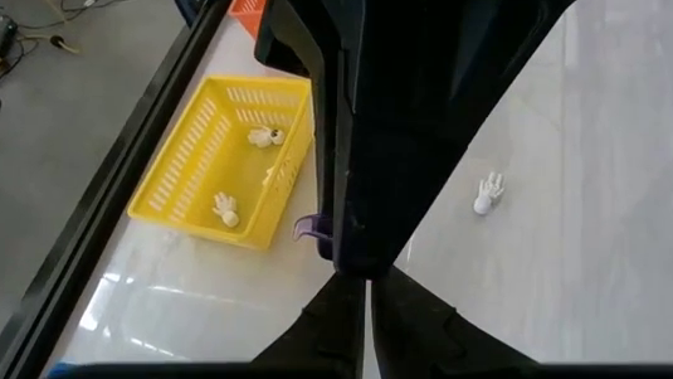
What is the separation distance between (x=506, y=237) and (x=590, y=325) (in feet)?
0.249

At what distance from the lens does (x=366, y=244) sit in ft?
0.308

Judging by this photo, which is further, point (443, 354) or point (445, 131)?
point (445, 131)

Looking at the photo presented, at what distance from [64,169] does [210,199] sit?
1.817 metres

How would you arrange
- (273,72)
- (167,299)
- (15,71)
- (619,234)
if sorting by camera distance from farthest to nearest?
(15,71) → (273,72) → (167,299) → (619,234)

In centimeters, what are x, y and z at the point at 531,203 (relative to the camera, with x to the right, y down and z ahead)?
(14.6, 1.1, 30.6)

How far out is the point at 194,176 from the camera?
14.59 inches

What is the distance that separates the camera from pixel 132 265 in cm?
36.1

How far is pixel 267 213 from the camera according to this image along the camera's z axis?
30.8 cm

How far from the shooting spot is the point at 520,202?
0.309 m

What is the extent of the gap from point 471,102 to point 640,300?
0.253 m

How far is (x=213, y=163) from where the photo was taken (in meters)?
0.388

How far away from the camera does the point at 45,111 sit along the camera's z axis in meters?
2.074

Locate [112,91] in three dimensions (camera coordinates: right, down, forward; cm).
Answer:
(-112.3, -49.1, 203.4)

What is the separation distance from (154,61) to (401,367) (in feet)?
7.641

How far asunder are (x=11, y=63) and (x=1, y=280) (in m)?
1.516

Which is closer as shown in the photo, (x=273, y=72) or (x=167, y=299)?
(x=167, y=299)

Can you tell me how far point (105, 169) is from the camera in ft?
5.712

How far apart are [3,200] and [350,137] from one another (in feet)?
7.464

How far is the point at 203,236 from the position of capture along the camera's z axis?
13.25 inches

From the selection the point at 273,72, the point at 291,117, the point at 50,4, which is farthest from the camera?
the point at 50,4

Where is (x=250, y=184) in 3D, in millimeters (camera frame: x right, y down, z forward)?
(-78, -4, 371)

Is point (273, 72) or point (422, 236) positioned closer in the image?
point (422, 236)
